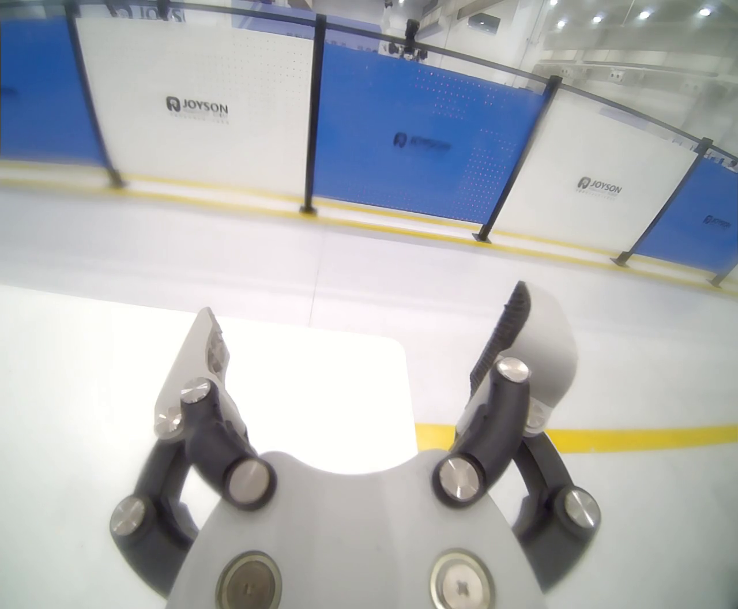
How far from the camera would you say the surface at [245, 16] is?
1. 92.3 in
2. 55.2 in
2.
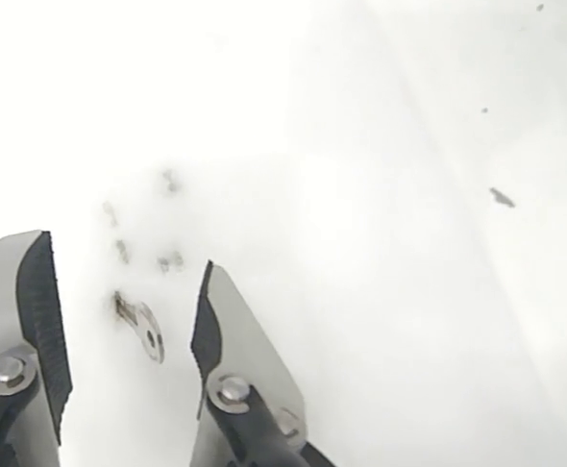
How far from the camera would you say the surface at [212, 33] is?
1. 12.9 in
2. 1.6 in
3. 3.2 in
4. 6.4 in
4.
